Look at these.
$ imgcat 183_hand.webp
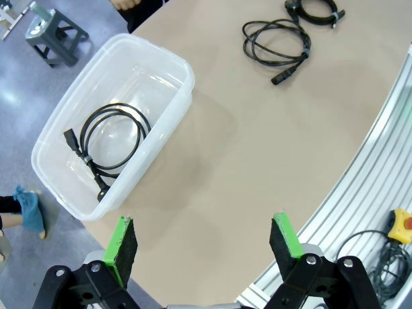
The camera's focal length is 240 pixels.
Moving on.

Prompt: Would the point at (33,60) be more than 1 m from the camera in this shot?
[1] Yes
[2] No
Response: [1] Yes

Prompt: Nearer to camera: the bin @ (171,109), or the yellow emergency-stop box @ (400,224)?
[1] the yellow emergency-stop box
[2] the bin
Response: [2] the bin

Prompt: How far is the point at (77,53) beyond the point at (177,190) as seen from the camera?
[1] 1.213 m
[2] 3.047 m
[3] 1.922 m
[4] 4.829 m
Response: [1] 1.213 m

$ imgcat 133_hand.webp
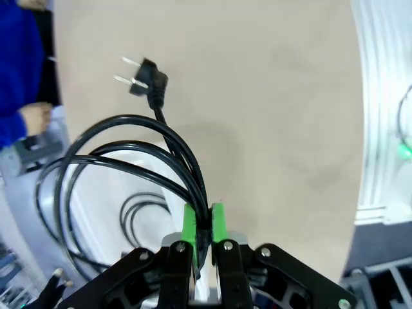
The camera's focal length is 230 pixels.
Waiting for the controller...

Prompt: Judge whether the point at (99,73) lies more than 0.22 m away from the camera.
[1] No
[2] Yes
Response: [2] Yes

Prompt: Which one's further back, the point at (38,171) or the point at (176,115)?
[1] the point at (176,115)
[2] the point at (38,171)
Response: [2] the point at (38,171)

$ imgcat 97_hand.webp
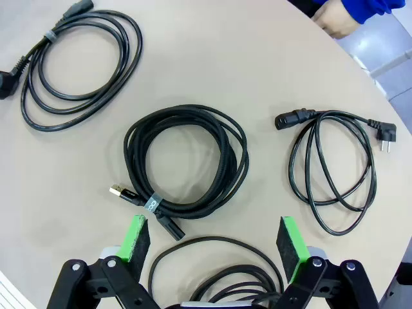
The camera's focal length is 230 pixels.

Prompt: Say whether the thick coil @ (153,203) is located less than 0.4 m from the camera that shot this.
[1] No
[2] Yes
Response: [2] Yes

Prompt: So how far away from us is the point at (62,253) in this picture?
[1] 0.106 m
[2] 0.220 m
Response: [2] 0.220 m

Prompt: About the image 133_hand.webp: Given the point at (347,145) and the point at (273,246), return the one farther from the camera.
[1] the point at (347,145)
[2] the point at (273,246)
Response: [1] the point at (347,145)

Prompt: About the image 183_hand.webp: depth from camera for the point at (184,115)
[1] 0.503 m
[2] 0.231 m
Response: [1] 0.503 m

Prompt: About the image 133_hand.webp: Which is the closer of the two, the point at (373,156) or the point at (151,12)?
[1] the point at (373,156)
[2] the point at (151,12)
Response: [2] the point at (151,12)

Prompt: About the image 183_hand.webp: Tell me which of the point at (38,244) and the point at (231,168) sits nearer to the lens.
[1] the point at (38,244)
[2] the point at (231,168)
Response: [2] the point at (231,168)

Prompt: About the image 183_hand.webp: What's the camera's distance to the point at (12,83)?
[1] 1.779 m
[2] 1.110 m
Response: [1] 1.779 m

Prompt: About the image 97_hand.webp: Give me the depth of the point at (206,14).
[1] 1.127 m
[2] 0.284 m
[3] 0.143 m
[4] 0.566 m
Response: [2] 0.284 m

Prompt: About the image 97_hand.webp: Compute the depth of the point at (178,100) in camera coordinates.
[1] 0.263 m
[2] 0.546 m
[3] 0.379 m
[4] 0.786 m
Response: [1] 0.263 m

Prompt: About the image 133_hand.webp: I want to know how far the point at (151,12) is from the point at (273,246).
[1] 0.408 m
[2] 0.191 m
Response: [1] 0.408 m

